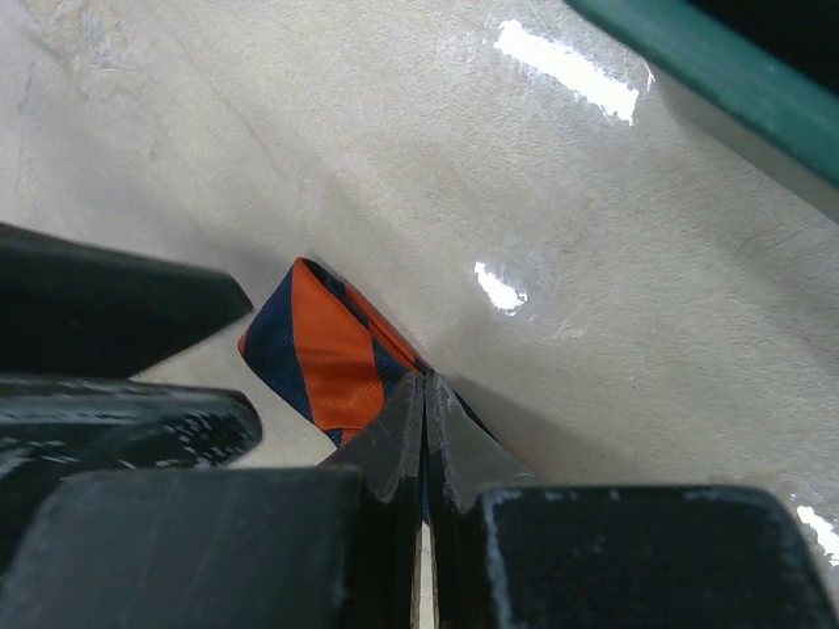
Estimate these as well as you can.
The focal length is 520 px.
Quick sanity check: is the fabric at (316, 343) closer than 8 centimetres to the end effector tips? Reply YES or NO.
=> YES.
